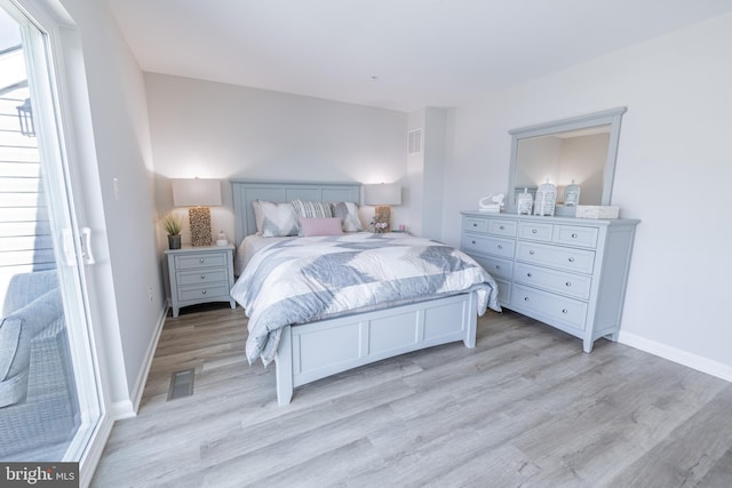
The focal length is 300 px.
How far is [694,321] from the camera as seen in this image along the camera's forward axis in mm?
2311

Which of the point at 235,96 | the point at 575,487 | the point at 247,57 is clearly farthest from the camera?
the point at 235,96

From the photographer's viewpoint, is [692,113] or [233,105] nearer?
[692,113]

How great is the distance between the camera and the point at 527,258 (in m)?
2.95

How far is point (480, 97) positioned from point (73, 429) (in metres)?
4.69

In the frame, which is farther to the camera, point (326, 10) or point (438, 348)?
point (438, 348)

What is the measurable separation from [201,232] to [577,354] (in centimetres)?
388

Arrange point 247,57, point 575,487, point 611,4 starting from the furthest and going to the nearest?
point 247,57 → point 611,4 → point 575,487

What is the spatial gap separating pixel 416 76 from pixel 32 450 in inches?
150

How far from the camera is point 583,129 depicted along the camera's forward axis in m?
2.87

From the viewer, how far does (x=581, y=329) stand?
2.55 m

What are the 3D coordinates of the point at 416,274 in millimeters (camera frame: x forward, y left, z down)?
(2232, -377, 229)

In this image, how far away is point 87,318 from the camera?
1.51 metres

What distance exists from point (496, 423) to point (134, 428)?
202 cm

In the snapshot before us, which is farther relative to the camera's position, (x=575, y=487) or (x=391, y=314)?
(x=391, y=314)

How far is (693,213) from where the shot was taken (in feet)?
7.48

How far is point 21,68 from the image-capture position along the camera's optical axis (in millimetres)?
1213

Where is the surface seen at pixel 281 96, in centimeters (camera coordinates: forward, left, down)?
(381, 106, -187)

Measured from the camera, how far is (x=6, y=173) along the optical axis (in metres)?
1.10

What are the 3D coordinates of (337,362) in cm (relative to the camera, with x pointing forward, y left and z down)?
(204, 19, 81)

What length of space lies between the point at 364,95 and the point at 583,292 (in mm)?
3263

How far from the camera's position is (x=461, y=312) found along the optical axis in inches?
99.0

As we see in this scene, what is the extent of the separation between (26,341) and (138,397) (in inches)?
34.1
